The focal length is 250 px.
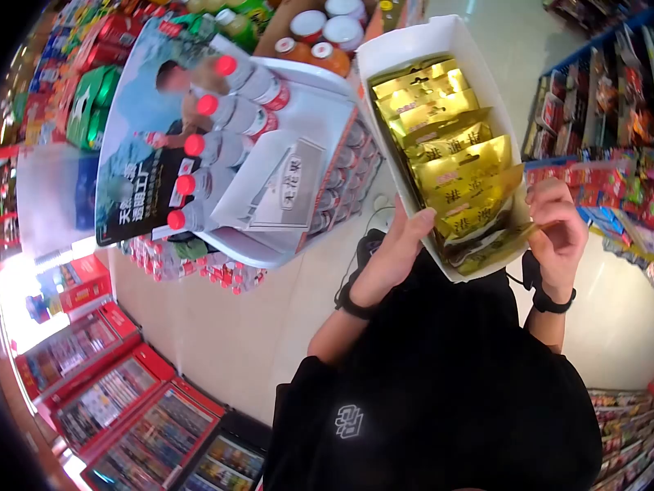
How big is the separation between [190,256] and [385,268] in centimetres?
58.5

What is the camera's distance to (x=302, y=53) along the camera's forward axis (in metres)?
0.403

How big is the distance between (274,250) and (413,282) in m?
0.294

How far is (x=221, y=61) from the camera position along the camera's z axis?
275 millimetres

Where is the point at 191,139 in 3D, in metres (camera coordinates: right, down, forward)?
(-0.207, -0.156, 0.313)

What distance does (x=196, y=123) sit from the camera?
33.7 cm

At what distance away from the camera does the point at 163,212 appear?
1.248ft

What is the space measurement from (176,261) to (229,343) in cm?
151.3

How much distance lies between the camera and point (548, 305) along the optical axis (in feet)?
0.765

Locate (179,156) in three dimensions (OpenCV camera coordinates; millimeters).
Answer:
(-256, -148, 356)

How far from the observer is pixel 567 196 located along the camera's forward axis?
0.484 feet

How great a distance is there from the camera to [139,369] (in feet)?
6.581

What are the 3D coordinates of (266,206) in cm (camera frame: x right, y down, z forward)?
(-9.2, -5.8, 37.1)

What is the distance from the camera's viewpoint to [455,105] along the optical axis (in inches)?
8.31

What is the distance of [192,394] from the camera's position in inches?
85.75
